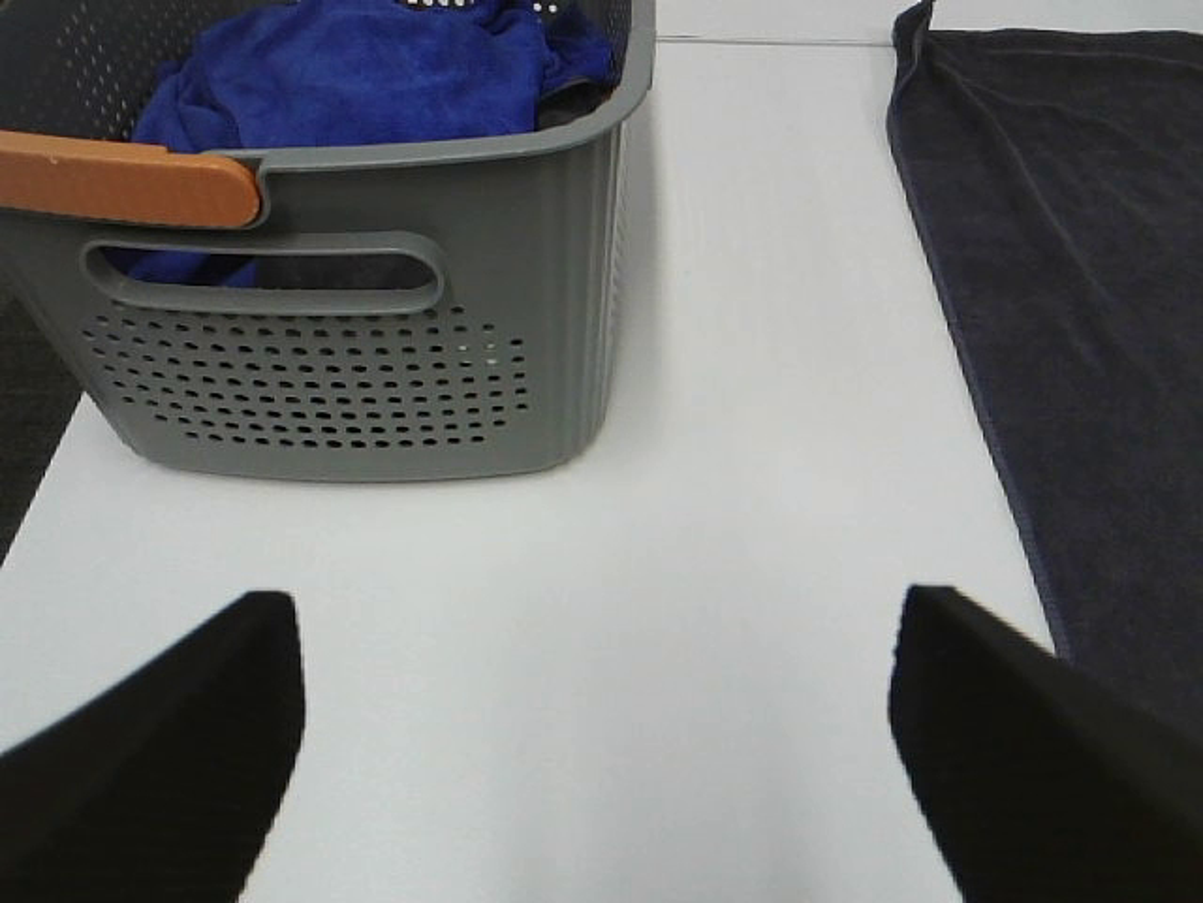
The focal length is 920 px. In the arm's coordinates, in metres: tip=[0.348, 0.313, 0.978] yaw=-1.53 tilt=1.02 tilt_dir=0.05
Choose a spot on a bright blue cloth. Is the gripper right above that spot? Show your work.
Bright blue cloth: at (307, 74)
Where the gripper would land: below the image
Offset right in the image ≈ -0.143 m
Offset up in the image ≈ 0.368 m
Image right, in the arm's axes = (cos(yaw), sin(yaw)) = (cos(-1.53), sin(-1.53)) = (0.041, -0.999)
Image up, in the arm's axes = (-sin(yaw), cos(yaw)) = (0.999, 0.041)
Move = offset right × image right + offset up × image up = -0.143 × (0.041, -0.999) + 0.368 × (0.999, 0.041) = (0.362, 0.158) m
Goal = tip + move = (0.348, 0.313) + (0.362, 0.158) = (0.710, 0.471) m
Length of the move = √(0.362² + 0.158²) = 0.395 m
Lined up (within 0.02 m)? 0.395 ≥ 0.02, so no
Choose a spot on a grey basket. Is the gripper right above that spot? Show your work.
Grey basket: at (474, 375)
Where the gripper would land: below the image
Offset right in the image ≈ -0.047 m
Offset up in the image ≈ 0.189 m
Image right, in the arm's axes = (cos(yaw), sin(yaw)) = (cos(-1.53), sin(-1.53)) = (0.041, -0.999)
Image up, in the arm's axes = (-sin(yaw), cos(yaw)) = (0.999, 0.041)
Move = offset right × image right + offset up × image up = -0.047 × (0.041, -0.999) + 0.189 × (0.999, 0.041) = (0.187, 0.055) m
Goal = tip + move = (0.348, 0.313) + (0.187, 0.055) = (0.535, 0.368) m
Length of the move = √(0.187² + 0.055²) = 0.195 m
Lined up (within 0.02 m)? 0.195 ≥ 0.02, so no
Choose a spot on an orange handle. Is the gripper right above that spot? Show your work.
Orange handle: at (72, 177)
Where the gripper would land: below the image
Offset right in the image ≈ -0.157 m
Offset up in the image ≈ 0.179 m
Image right, in the arm's axes = (cos(yaw), sin(yaw)) = (cos(-1.53), sin(-1.53)) = (0.041, -0.999)
Image up, in the arm's axes = (-sin(yaw), cos(yaw)) = (0.999, 0.041)
Move = offset right × image right + offset up × image up = -0.157 × (0.041, -0.999) + 0.179 × (0.999, 0.041) = (0.172, 0.164) m
Goal = tip + move = (0.348, 0.313) + (0.172, 0.164) = (0.520, 0.477) m
Length of the move = √(0.172² + 0.164²) = 0.238 m
Lined up (within 0.02 m)? 0.238 ≥ 0.02, so no
